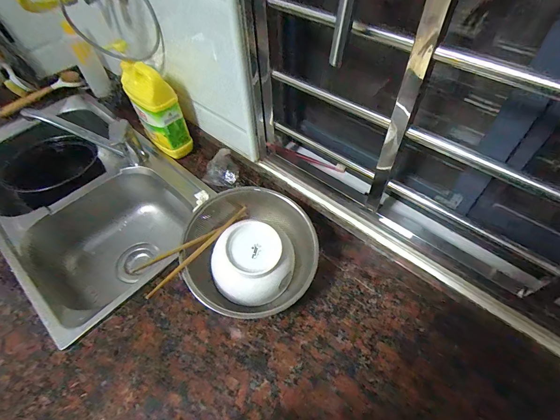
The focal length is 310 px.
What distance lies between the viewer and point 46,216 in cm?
70.0

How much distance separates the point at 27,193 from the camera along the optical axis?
0.79m

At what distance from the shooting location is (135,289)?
56.4cm

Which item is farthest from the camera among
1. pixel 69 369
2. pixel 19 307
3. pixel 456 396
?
pixel 19 307

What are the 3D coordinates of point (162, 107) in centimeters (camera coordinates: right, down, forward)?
(-24.7, -21.7, 64.6)

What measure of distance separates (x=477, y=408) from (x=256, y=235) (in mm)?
407

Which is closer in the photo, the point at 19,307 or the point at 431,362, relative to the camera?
the point at 431,362

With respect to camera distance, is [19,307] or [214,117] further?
[214,117]

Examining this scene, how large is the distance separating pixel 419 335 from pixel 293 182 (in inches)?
14.48

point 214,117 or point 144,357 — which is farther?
point 214,117

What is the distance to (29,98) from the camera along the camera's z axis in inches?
35.05

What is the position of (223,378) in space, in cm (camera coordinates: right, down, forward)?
(-8.9, 26.4, 48.0)

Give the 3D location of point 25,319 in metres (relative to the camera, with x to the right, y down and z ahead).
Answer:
(-0.444, 0.192, 0.535)

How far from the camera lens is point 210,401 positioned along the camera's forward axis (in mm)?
462

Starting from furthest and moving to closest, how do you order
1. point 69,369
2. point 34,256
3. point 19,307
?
1. point 34,256
2. point 19,307
3. point 69,369

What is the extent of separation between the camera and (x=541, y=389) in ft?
1.43

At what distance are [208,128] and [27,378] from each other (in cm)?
56.4

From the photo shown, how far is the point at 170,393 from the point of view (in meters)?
0.47

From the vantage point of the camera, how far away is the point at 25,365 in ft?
1.65

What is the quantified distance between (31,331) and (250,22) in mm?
626

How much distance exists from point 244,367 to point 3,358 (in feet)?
1.33

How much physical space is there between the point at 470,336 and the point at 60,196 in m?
0.93

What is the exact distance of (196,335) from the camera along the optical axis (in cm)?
52.0
